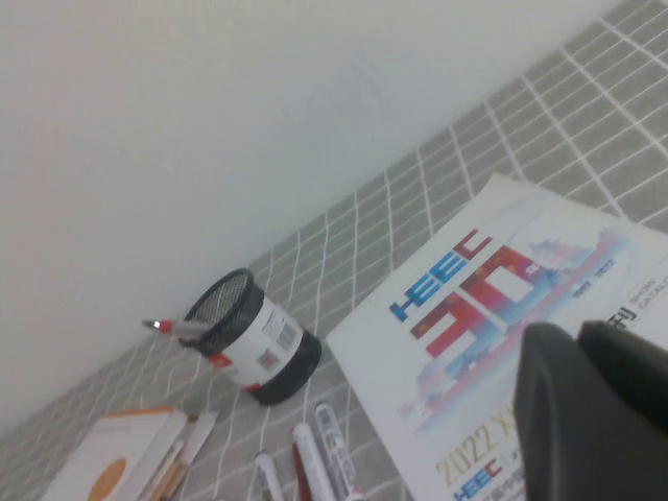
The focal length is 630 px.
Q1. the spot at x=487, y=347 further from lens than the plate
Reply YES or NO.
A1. plate not visible

Q2. What's the z-distance of the spot at x=216, y=447 from the camera?
A2. 56.9 cm

Q3. Locate the pen holder and estimate the distance from the camera (cm).
A3. x=252, y=338, 54.1 cm

Q4. please estimate depth for the spot at x=39, y=124
A4. 74.6 cm

